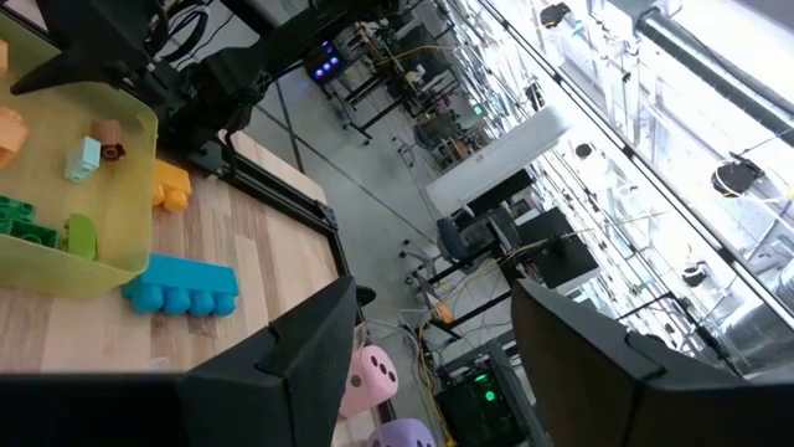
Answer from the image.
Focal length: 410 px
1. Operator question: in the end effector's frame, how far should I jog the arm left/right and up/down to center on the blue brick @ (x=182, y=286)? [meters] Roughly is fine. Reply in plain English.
In the tool frame, pointing the fingers straight at the blue brick @ (x=182, y=286) calls for a shift of 0.24 m left and 0.16 m down.
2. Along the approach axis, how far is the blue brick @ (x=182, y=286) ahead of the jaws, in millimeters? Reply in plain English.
Counting only the direction the gripper points, the blue brick @ (x=182, y=286) is ahead of the jaw tips by 291 mm.
